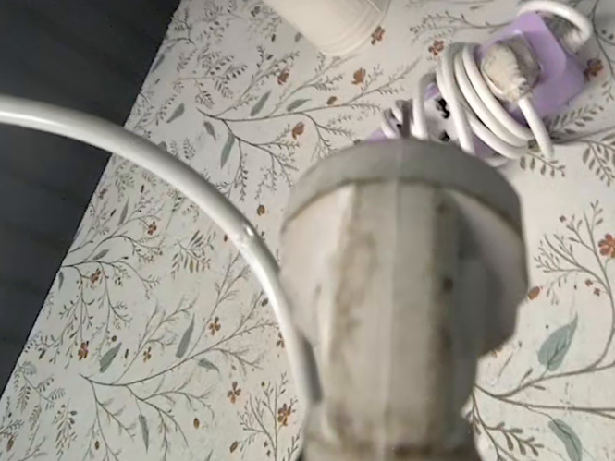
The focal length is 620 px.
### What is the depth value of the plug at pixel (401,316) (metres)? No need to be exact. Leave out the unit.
0.07

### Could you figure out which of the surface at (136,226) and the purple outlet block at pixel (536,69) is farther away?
surface at (136,226)

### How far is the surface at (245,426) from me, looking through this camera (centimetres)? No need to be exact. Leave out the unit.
49

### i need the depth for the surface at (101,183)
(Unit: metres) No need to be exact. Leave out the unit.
0.80

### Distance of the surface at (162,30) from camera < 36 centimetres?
no

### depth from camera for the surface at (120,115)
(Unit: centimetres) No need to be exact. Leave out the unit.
88

